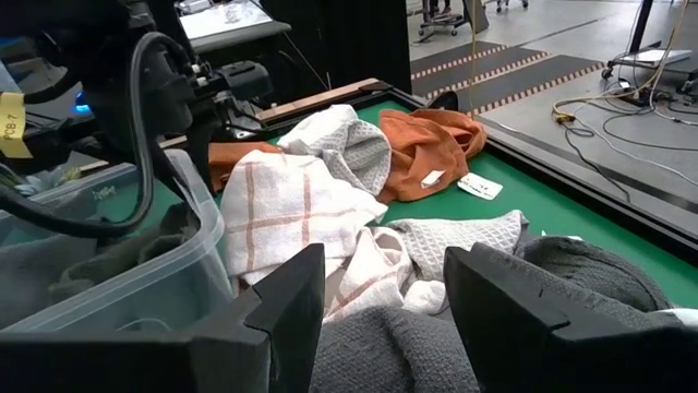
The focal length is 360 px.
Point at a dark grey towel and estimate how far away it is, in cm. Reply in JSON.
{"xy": [390, 349], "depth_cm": 16.0}
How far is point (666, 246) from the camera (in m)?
0.331
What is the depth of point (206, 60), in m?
0.942
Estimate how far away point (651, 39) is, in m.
2.920
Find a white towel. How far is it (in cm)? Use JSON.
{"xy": [335, 137], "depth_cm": 44.8}
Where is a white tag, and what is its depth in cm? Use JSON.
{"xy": [473, 183], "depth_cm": 46.6}
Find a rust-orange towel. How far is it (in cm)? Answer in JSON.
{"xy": [437, 137], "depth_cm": 48.2}
